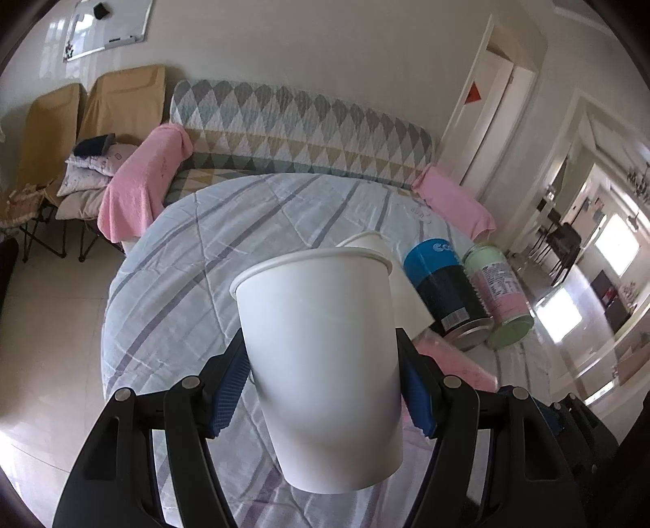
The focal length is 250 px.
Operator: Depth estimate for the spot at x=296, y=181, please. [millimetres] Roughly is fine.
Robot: The depth is 373 millimetres.
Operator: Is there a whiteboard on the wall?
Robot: Yes, a small whiteboard hangs at the upper left.
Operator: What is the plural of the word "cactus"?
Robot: The plural can be "cacti" or "cactuses".
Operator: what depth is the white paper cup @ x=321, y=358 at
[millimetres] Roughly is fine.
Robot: That's 75 millimetres.
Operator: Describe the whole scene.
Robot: A black gripper holds a white cup over a piece of furniture covered with a pale striped quilt, where a few other containers are lying. Behind it are a patterned backrest, pink cloths and brown-covered chairs on a tiled floor. An open doorway on the right leads to a brighter room.
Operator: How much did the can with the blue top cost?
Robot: Can't tell from the photo.
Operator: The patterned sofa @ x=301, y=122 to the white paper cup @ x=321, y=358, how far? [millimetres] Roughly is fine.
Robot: I'd say 1279 millimetres.
